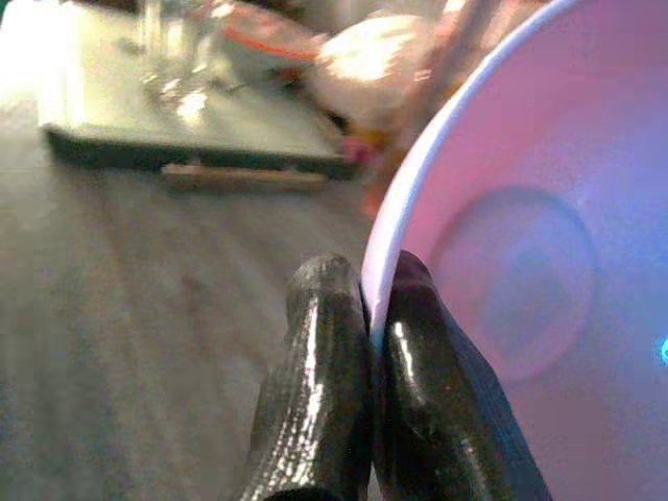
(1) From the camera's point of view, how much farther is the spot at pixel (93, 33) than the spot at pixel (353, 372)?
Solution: Roughly 37.8 centimeters farther from the camera.
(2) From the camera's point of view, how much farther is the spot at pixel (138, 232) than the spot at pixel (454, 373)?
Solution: Roughly 20.1 centimeters farther from the camera.
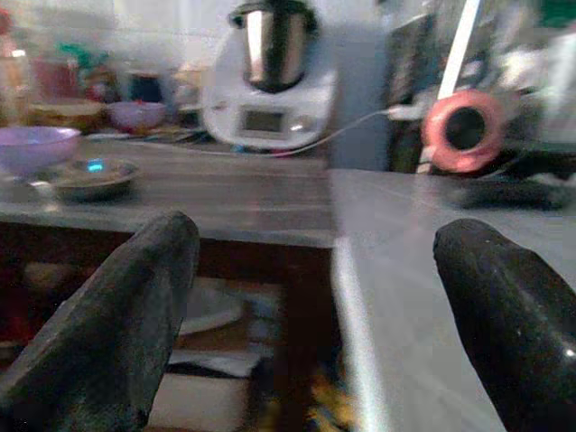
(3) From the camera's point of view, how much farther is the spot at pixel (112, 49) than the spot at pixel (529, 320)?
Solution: Roughly 92.8 centimeters farther from the camera.
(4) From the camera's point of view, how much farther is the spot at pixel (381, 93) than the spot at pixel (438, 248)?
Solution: Roughly 87.0 centimeters farther from the camera.
